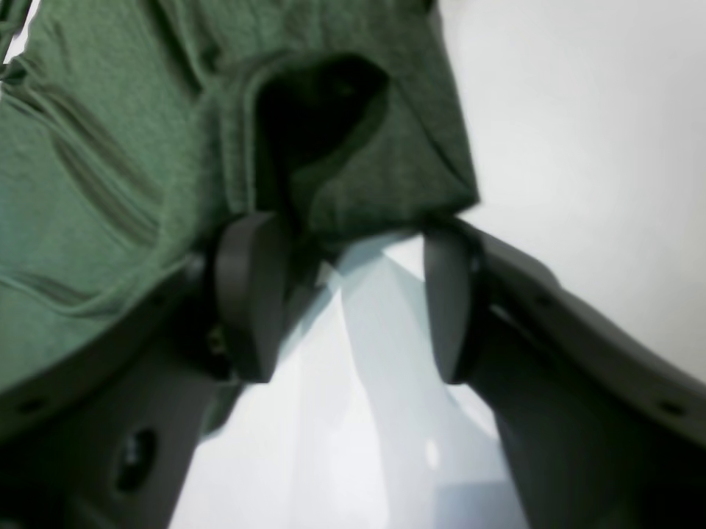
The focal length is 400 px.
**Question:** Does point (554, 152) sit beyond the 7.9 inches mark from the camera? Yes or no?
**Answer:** no

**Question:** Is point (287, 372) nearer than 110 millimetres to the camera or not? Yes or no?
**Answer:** no

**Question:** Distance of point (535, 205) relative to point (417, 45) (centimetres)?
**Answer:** approx. 6 centimetres

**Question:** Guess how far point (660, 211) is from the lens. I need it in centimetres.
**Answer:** approx. 10 centimetres

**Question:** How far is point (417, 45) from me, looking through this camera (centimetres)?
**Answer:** approx. 13 centimetres

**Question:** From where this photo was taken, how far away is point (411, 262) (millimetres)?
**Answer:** approx. 136 millimetres

